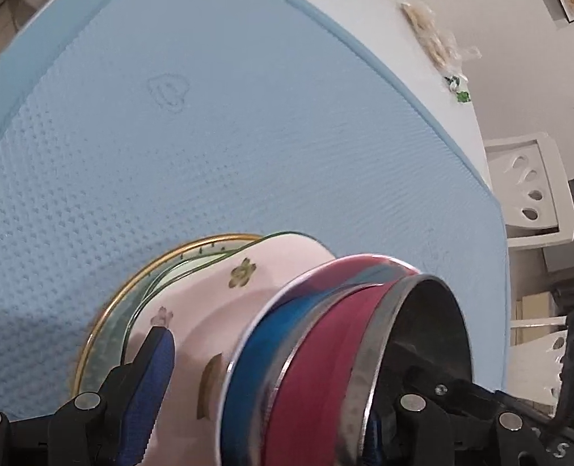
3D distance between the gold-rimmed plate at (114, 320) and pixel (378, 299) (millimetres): 103
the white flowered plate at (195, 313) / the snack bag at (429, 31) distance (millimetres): 773
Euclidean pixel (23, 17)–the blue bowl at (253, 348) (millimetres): 1235
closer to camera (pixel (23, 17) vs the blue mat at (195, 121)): blue mat at (195, 121)
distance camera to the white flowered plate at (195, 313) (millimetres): 145
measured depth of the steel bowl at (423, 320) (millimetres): 140
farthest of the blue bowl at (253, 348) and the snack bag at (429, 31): snack bag
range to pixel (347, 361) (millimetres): 87
